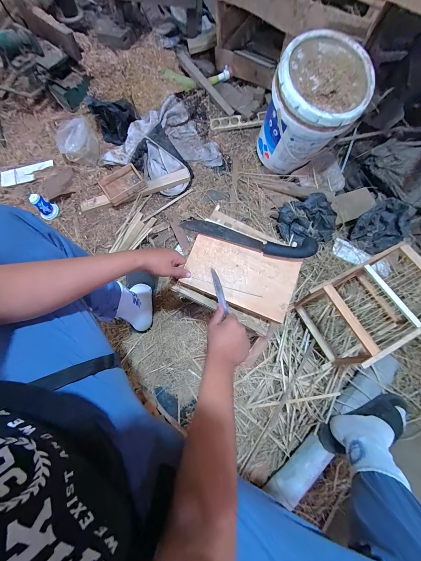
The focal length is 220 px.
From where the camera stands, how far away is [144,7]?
102.3cm

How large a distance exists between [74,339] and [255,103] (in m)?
1.183

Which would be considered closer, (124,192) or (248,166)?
(124,192)

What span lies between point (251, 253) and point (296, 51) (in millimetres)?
659

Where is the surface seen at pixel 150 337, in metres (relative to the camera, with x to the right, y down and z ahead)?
(-0.213, 0.202, 0.776)

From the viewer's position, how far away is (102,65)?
912 mm

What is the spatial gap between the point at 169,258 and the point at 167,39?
129.9 cm

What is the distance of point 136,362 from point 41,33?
1275 millimetres

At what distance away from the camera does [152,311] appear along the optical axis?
77.5cm

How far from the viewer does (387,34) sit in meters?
0.894

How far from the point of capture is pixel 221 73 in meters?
1.030

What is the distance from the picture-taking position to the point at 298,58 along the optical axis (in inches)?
26.67

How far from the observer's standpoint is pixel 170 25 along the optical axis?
1049 millimetres

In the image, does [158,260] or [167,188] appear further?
[167,188]

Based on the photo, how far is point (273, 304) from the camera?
560 mm

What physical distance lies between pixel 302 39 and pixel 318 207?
1.683 feet

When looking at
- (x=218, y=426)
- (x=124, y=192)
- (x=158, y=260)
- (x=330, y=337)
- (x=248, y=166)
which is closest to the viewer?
(x=218, y=426)

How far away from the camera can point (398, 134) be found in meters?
0.986

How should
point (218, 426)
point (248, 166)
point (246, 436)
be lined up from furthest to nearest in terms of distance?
point (248, 166) > point (246, 436) > point (218, 426)

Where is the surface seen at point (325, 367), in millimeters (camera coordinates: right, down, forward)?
(370, 281, 708)

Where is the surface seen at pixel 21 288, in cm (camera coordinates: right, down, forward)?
(-27.5, 1.1, 31.9)

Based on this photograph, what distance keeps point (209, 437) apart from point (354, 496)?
34.7cm

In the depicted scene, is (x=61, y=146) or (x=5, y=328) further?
(x=61, y=146)
